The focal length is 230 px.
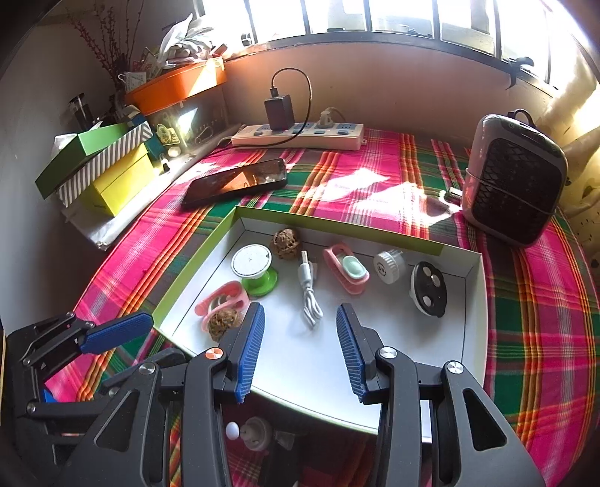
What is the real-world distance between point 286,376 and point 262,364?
2.1 cm

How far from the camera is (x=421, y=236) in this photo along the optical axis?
0.21 meters

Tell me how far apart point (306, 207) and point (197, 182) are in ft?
0.65

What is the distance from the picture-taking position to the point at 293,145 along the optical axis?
0.38m

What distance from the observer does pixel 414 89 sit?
13.25 inches

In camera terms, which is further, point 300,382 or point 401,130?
point 401,130

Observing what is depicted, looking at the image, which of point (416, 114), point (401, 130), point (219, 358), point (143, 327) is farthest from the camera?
point (401, 130)

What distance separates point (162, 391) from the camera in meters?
0.06

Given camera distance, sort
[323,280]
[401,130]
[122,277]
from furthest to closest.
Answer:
[401,130]
[122,277]
[323,280]

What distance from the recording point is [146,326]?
0.421 feet

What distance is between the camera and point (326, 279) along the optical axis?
19.7cm

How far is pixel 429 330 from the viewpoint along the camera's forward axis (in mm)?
151

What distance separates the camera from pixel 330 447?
111 millimetres

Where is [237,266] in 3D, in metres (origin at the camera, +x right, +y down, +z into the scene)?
(-0.049, 0.012, 0.180)

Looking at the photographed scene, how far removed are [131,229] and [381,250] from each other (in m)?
0.37

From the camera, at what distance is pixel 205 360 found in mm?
72

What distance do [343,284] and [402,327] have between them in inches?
2.38

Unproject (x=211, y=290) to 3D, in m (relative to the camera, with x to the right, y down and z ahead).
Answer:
(-0.082, 0.036, 0.206)

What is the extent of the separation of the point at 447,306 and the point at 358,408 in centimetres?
10.8

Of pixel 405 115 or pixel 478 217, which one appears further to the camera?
pixel 405 115

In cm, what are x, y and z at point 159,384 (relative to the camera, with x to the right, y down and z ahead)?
(-4.9, 4.7, 6.0)

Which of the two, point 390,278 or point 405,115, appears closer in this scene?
point 390,278

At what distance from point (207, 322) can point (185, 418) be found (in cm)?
12.8
